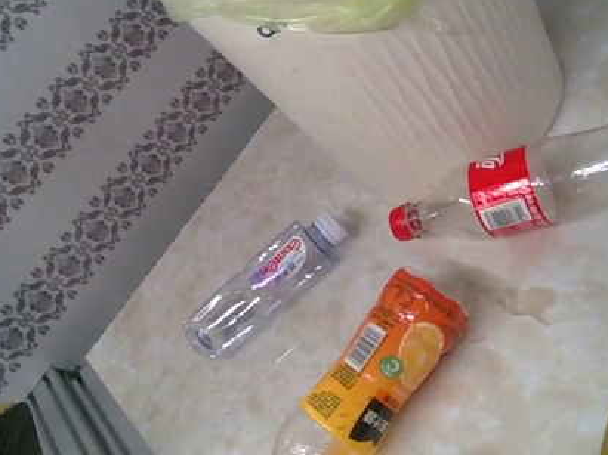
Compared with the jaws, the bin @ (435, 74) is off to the right.
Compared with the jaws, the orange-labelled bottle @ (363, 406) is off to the right.
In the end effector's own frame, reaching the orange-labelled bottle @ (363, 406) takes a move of 1.2 inches right, 8.4 inches down and 8.8 inches forward.
